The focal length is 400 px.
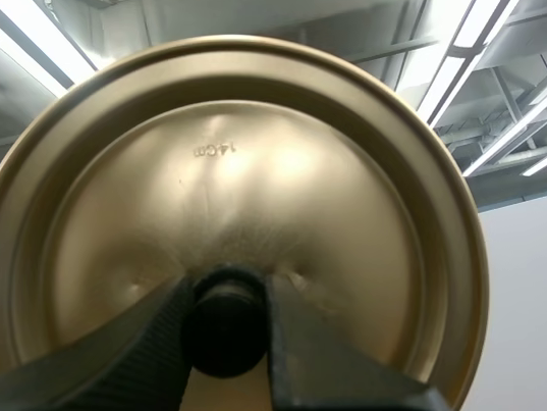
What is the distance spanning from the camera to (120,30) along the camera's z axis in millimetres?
1742

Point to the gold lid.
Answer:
[245, 183]

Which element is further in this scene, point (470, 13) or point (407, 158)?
point (470, 13)

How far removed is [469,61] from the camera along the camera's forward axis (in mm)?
2033

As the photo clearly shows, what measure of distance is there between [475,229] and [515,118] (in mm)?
4347

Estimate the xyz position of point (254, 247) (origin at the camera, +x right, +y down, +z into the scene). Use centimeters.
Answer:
(-0.7, 1.5, 14.2)

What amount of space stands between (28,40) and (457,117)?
395.7 cm

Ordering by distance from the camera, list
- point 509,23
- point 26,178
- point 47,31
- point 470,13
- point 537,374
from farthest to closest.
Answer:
point 509,23 → point 470,13 → point 47,31 → point 537,374 → point 26,178

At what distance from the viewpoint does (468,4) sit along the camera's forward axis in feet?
5.65

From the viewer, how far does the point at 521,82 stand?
3.65 metres

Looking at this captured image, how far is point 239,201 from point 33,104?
6.777 ft

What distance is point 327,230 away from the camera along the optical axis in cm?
14.4

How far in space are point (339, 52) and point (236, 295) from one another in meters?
2.09

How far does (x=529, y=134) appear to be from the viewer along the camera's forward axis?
13.599 ft

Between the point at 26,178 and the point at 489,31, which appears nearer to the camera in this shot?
the point at 26,178

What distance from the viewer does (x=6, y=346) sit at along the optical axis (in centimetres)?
13.5

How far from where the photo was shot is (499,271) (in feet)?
1.43

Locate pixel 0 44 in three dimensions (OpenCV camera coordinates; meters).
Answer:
(-0.901, -0.532, 1.275)
